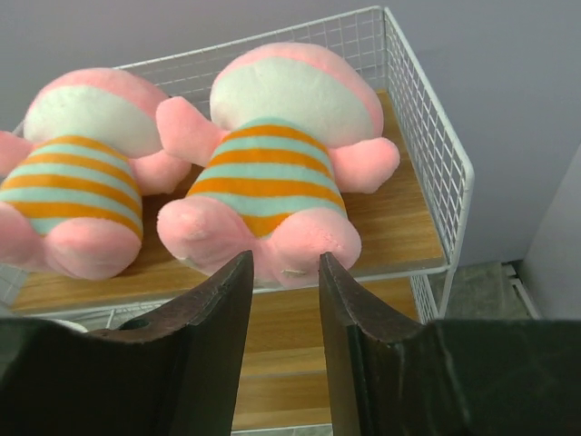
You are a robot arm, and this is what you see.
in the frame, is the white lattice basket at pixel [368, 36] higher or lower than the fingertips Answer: Higher.
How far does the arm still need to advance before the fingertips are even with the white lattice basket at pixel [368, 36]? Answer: Roughly 22.9 cm.
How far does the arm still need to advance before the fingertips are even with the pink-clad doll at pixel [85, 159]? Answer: Roughly 9.1 cm.
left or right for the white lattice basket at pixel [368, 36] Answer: right
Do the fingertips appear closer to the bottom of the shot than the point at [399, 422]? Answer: No.
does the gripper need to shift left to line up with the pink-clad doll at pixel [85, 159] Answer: yes
